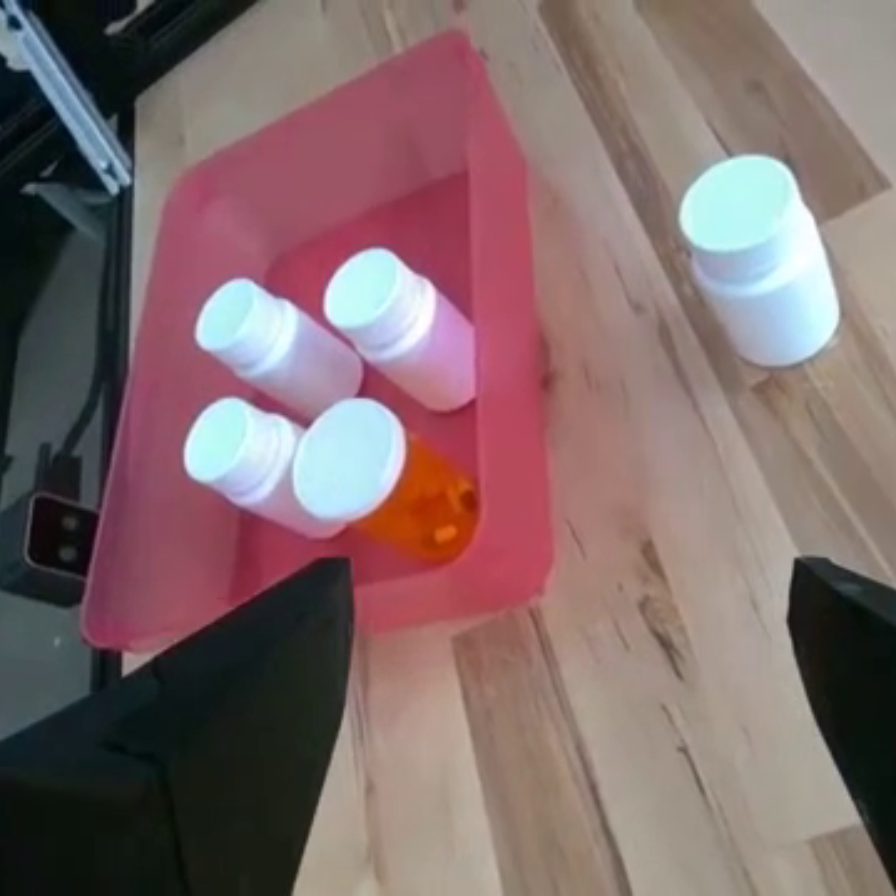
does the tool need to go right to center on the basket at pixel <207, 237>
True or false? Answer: False.
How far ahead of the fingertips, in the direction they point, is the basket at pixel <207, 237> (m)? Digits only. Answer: 0.350
